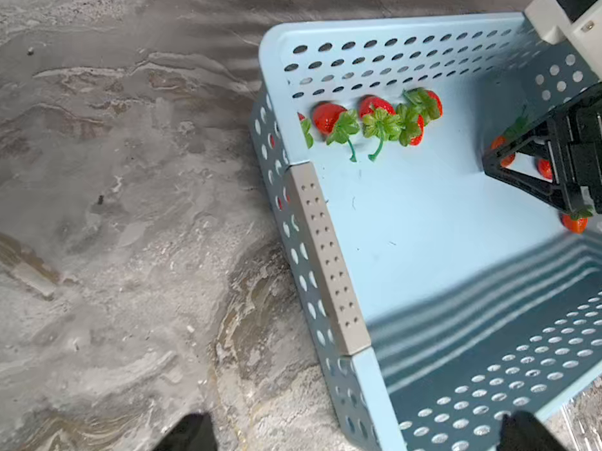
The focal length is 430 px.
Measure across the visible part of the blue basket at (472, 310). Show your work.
True span ≈ 23.3 cm
Edge pixels: (305, 23), (571, 398)
Span in pixels = √((571 - 305)² + (398 - 23)²) = 460 px
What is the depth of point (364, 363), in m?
0.188
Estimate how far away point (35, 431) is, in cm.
19.1
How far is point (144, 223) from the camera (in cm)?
23.4
